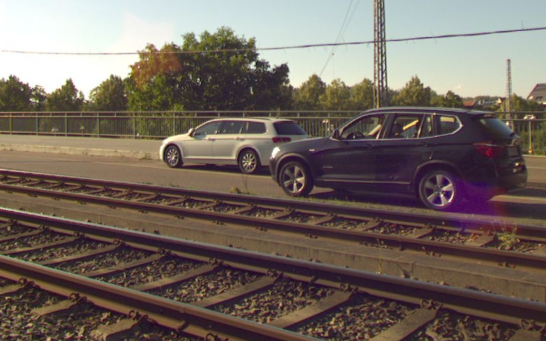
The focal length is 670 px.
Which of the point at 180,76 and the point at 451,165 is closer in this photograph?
the point at 451,165

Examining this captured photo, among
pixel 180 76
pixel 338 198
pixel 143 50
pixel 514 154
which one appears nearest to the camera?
pixel 514 154

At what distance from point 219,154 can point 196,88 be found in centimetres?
1600

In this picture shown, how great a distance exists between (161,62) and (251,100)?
5700mm

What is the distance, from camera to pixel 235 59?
3256 centimetres

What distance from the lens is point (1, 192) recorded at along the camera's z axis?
1094cm

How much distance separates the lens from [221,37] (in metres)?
35.2

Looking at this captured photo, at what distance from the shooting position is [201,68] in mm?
33485

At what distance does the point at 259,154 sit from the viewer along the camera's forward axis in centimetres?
1711

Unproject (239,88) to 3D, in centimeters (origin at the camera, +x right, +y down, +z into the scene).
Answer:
(-171, -406, 3326)

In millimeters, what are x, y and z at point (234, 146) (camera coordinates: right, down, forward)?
(-1059, -633, 17620)

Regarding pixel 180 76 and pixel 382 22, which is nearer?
pixel 180 76

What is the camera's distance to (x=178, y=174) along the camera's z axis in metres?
17.1

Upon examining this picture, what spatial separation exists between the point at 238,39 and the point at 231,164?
1925cm

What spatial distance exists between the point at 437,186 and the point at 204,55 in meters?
23.7

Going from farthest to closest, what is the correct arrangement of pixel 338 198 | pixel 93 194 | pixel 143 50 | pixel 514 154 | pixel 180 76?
pixel 143 50 > pixel 180 76 > pixel 338 198 > pixel 93 194 > pixel 514 154

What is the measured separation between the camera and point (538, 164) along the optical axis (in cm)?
1005

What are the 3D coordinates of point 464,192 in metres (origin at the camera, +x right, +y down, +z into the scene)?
(2.92, 0.29, 10.65)

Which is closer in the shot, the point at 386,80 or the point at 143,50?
the point at 143,50

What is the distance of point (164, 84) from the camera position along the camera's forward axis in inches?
1261

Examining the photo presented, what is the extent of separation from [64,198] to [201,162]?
8.54 m

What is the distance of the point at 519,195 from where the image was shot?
33.4 feet

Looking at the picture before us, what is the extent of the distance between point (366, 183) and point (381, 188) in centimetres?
40
